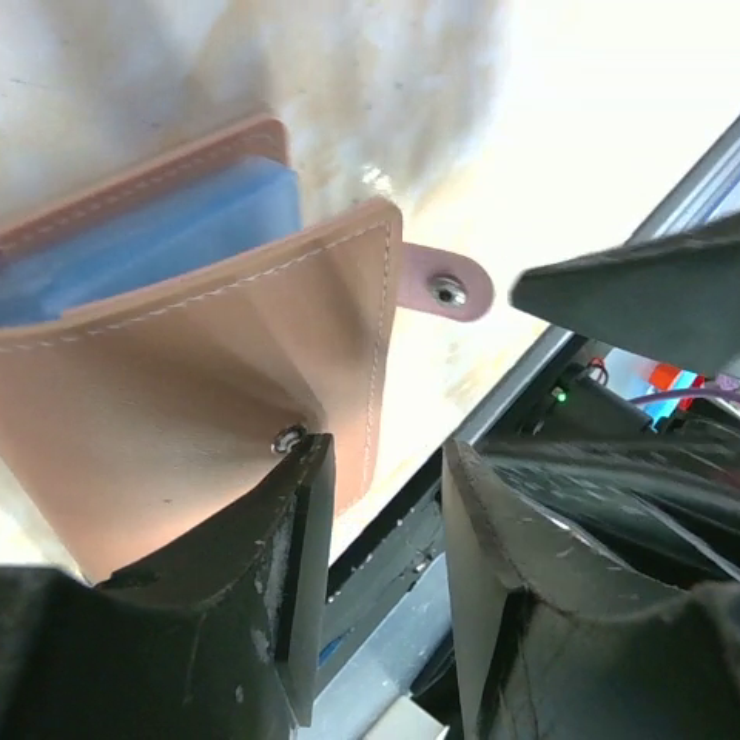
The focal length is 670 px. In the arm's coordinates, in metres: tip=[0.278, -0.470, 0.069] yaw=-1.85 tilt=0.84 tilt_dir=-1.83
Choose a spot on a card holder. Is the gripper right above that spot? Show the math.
Card holder: pixel (156, 327)
Going straight down, the gripper lands at: (348, 430)
Error right in the image: about -0.032 m
Error up in the image: about 0.052 m
Image right, in the arm's axes = (cos(yaw), sin(yaw)) = (cos(-1.85), sin(-1.85)) = (-0.276, -0.961)
Image up, in the arm's axes = (-sin(yaw), cos(yaw)) = (0.961, -0.276)
Move = error right * image right + error up * image up = -0.032 * (-0.276, -0.961) + 0.052 * (0.961, -0.276) = (0.059, 0.016) m
Target = tip + move = (0.278, -0.470) + (0.059, 0.016) = (0.337, -0.454) m
Length of the move = sqrt(0.059^2 + 0.016^2) = 0.061 m
Lined up (within 0.02 m)? 0.061 >= 0.02, so no
